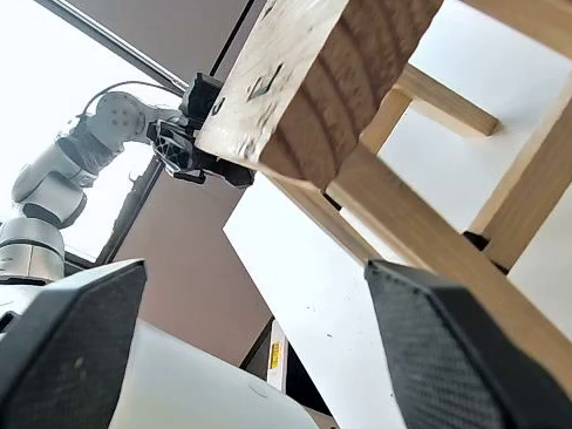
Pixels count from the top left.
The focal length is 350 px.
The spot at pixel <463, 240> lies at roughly 15.2 centimeters from the camera.
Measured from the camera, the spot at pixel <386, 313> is 8.9 centimeters away.
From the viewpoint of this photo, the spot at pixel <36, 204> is 42.8 centimeters away.
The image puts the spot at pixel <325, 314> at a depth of 42.5 centimeters.
